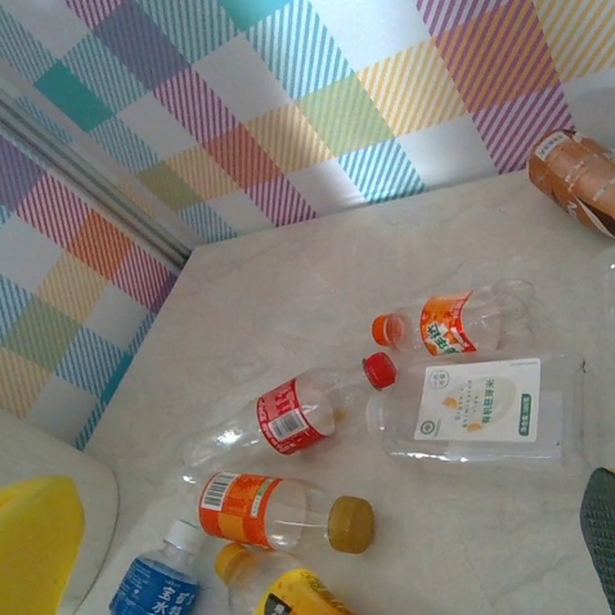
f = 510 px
Along the gripper's pointing direction, the plastic bottle at [158, 583] lies ahead of the fingertips by 212 mm.
The in-plane displacement between the gripper axis and the plastic bottle at [158, 583] amounts to 143 mm to the left and 328 mm down.
